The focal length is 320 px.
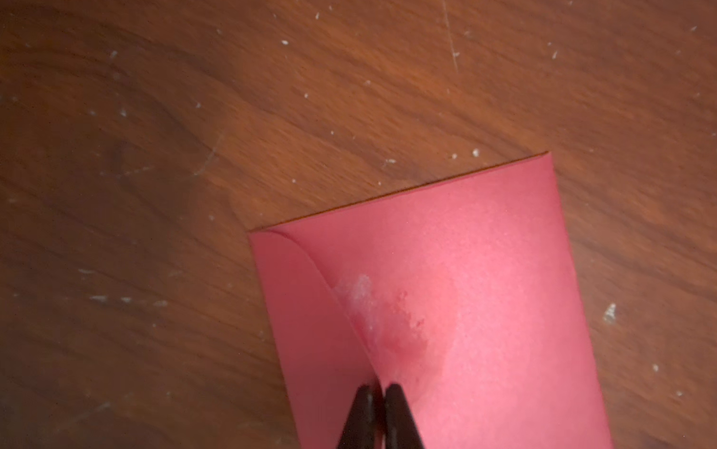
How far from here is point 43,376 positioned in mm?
116

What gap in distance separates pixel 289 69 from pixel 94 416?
0.416ft

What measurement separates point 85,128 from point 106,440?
97 mm

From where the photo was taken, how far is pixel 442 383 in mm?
114

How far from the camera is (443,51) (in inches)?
4.42

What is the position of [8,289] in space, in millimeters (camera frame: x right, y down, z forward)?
(-114, 20, 115)

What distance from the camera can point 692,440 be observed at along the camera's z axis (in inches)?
4.75

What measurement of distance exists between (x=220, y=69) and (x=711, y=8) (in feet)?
0.62

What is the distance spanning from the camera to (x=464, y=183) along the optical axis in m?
0.11

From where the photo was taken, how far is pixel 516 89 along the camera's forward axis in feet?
0.37

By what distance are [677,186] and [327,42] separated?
0.468 ft

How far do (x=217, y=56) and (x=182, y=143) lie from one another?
0.03 metres

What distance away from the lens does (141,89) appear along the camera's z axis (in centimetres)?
11.1

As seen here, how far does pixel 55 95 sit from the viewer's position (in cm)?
11.1

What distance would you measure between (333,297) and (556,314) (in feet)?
0.27

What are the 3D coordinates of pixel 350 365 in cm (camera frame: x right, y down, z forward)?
(-0.2, 4.5, 11.2)

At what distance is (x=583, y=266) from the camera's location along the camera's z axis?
11.6 centimetres

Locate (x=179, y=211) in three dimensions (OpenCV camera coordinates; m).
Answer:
(-0.060, -0.004, 0.113)
